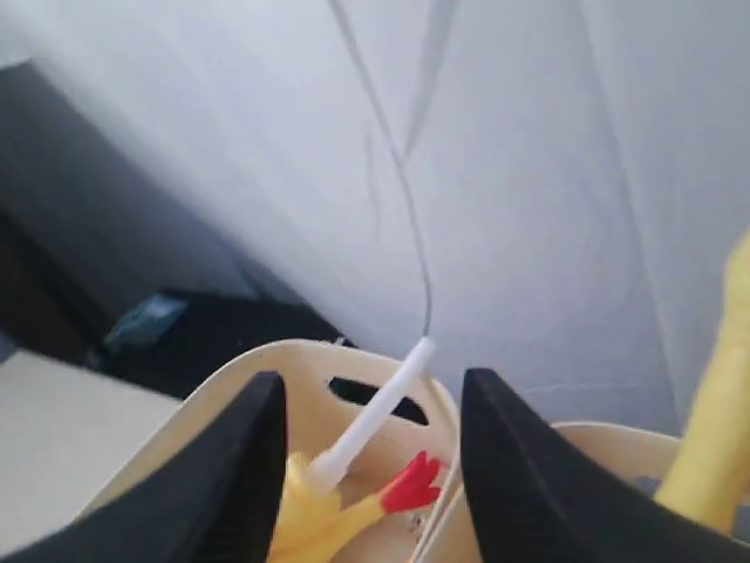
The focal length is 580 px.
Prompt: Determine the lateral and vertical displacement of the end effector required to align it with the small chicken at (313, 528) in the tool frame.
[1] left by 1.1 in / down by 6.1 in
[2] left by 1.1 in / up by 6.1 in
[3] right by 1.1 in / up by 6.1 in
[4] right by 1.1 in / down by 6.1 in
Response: [1] left by 1.1 in / down by 6.1 in

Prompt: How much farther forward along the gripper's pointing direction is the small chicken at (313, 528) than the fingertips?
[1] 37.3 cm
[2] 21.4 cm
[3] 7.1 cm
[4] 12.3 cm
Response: [4] 12.3 cm

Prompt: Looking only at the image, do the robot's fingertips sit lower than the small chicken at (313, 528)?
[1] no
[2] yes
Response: [1] no

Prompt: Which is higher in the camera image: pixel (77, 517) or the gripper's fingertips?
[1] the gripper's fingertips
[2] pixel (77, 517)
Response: [1] the gripper's fingertips

